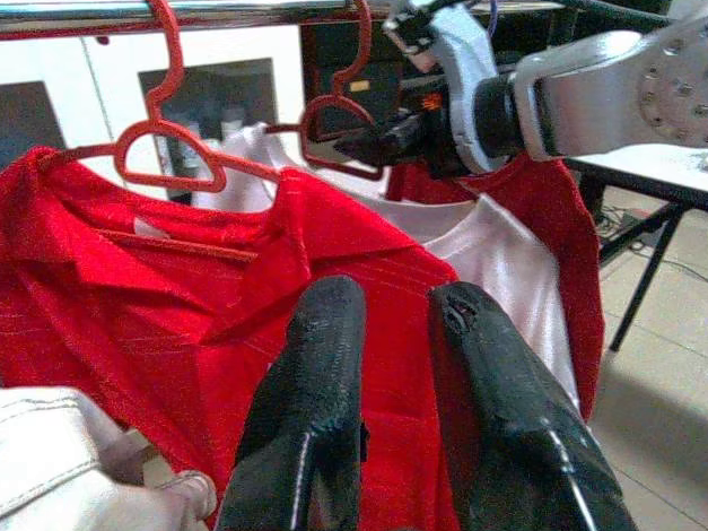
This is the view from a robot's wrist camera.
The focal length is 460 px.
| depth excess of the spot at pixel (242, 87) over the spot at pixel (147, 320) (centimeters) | 54.2 |
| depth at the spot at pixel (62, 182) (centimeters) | 29.9 |
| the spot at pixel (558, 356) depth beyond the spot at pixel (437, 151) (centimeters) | 5.5 |
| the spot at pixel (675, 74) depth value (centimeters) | 20.1 |
